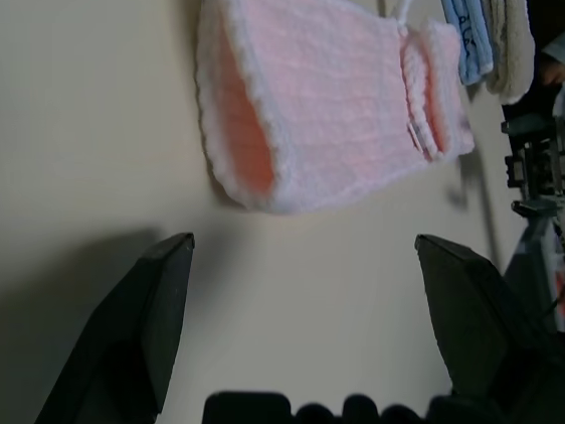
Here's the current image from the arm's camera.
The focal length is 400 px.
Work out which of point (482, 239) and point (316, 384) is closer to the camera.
point (316, 384)
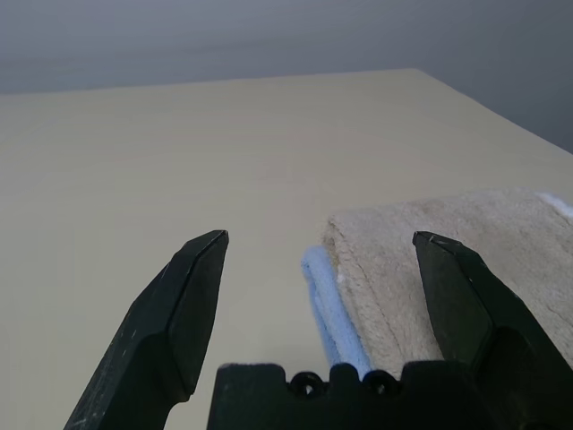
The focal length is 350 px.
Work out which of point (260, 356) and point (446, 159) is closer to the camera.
point (260, 356)
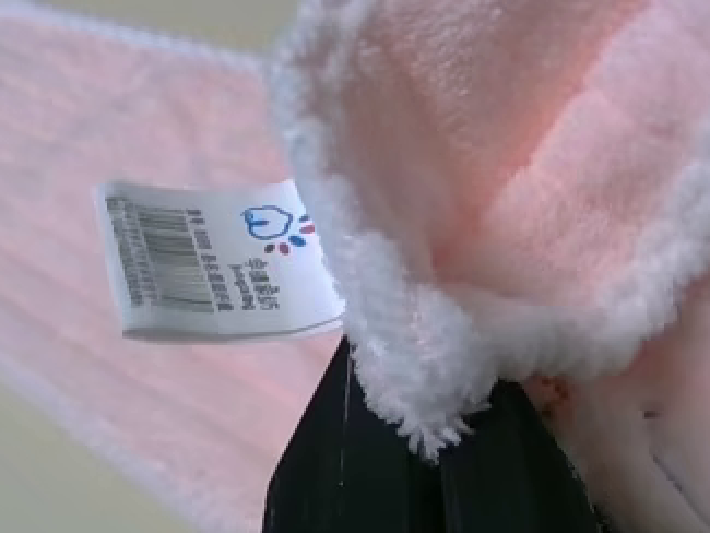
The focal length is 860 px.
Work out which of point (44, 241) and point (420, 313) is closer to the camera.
point (420, 313)
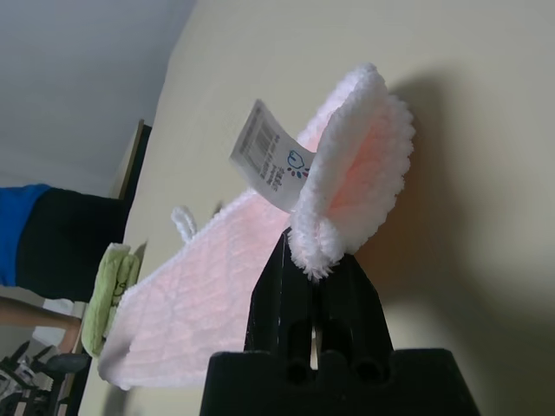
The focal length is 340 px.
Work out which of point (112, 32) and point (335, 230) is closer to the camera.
point (335, 230)
